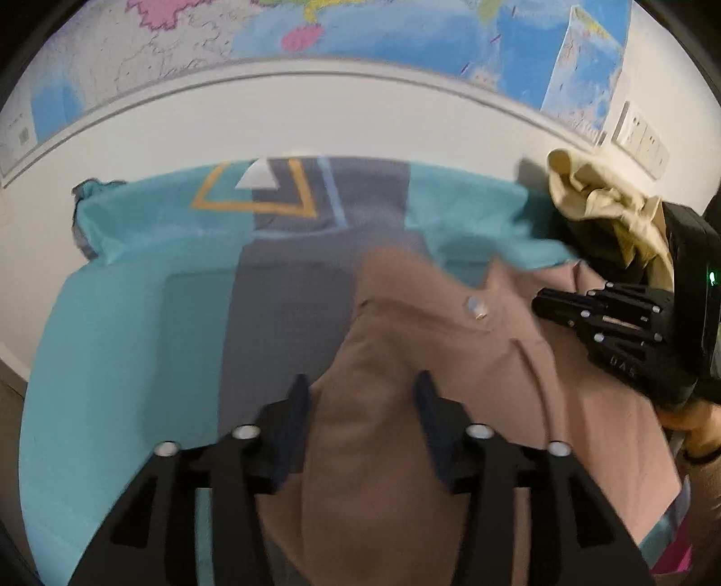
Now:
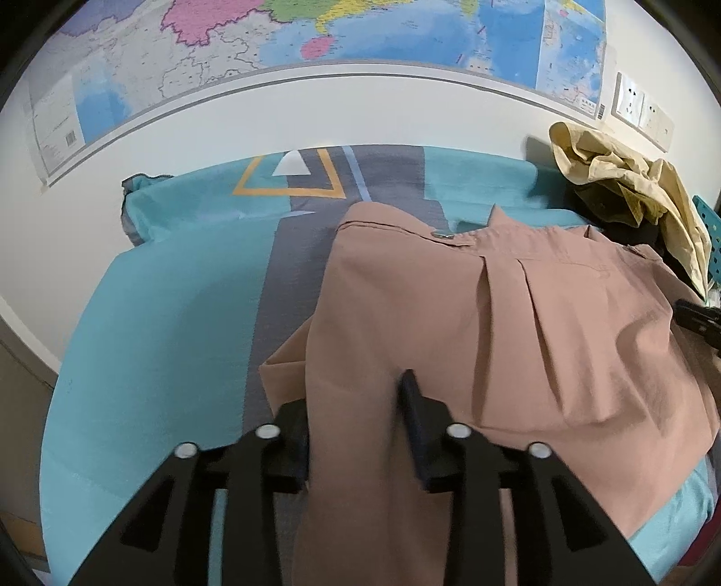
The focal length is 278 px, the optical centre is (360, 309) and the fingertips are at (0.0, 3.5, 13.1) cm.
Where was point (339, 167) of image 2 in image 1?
[313, 182]
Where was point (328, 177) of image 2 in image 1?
[298, 193]
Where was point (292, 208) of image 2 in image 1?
[256, 226]
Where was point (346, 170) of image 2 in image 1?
[320, 186]
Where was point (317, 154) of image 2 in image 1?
[289, 166]
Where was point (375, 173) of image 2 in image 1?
[353, 192]
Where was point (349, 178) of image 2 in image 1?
[323, 196]
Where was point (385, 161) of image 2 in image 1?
[367, 179]
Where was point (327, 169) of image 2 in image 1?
[299, 183]
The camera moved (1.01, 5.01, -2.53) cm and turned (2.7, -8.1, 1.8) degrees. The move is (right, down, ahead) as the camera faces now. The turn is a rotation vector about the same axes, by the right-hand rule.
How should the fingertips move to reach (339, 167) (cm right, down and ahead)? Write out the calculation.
In image 1: (313, 182)
Lens distortion: too large to triangulate
Depth: about 29.6 cm
Right of the camera: about -2.4 cm
Down from the camera: about -16.7 cm
From the fingertips = (right, down, depth) - fingertips = (-2.4, -16.7, 29.6) - (0.0, 3.5, 13.1) = (-2.4, -20.2, 16.5) cm
Between the fingers? no
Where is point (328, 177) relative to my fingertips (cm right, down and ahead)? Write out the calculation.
In image 1: (298, 193)
Lens distortion: too large to triangulate
Depth: about 30.1 cm
Right of the camera: about -3.8 cm
Down from the camera: about -15.7 cm
From the fingertips = (right, down, depth) - fingertips = (-3.8, -15.7, 30.1) - (0.0, 3.5, 13.1) = (-3.8, -19.2, 17.0) cm
Between the fingers? no
